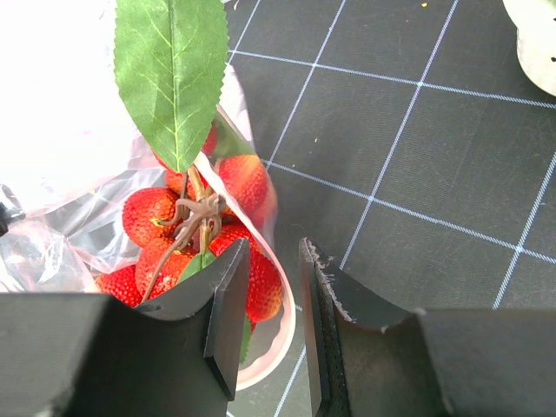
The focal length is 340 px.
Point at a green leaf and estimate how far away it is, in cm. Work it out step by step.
Pixel: (170, 52)
Opposite edges: (118, 86), (221, 86)
Size in pixels = 221 − 118 = 103 px
Real size ≈ 3.7 cm
Depth = focal length × real size / size in pixels = 340 × 3.7 / 103 = 12.2 cm
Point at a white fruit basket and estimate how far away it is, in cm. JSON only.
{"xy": [533, 16], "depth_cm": 18.3}
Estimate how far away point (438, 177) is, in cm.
26.5
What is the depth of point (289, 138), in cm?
32.7
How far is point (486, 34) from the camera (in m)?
0.28
